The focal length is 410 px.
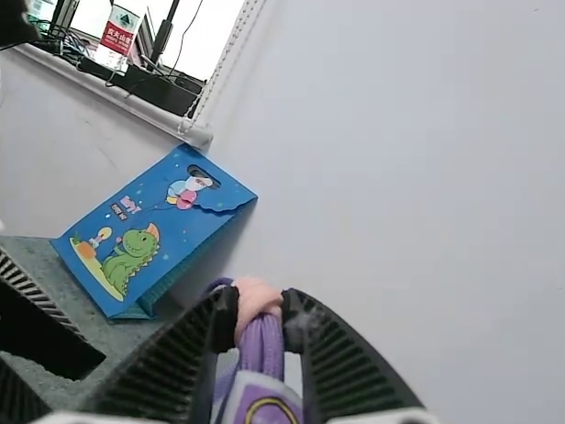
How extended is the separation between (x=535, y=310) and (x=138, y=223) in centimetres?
51.8

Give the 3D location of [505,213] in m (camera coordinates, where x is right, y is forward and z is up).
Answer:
(0.245, 0.451, -0.002)

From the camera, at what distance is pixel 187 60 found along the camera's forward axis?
2.890 ft

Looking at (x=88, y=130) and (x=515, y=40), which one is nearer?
(x=515, y=40)

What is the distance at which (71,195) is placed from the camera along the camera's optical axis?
2.696ft

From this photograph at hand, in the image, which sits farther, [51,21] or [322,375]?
[51,21]

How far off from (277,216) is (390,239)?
0.17 meters

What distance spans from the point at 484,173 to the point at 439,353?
0.688 feet

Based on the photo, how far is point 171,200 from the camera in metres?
0.63

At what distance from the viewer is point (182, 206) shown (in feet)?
2.03

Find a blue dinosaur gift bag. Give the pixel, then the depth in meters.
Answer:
(150, 234), 0.600 meters

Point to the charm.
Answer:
(256, 298)

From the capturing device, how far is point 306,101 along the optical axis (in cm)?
59.5

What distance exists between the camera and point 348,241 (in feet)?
1.76

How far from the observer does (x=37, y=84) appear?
934 millimetres

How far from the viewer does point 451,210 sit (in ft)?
1.57

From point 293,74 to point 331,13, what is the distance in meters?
0.10

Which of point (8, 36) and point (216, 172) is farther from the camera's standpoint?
point (216, 172)

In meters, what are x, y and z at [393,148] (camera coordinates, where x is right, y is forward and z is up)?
(0.140, 0.523, 0.081)
